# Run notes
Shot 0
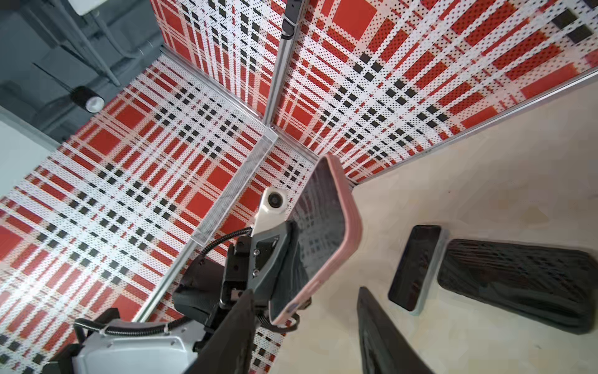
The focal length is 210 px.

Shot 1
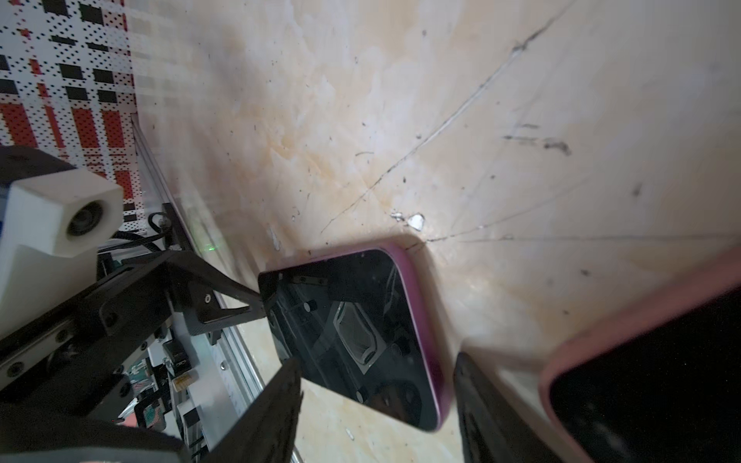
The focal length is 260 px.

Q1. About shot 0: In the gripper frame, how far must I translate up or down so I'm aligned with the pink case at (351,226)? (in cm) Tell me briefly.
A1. The pink case at (351,226) is 1.6 centimeters up.

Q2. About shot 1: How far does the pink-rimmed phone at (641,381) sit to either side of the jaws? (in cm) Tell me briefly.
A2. 5.8 centimeters to the right, more or less.

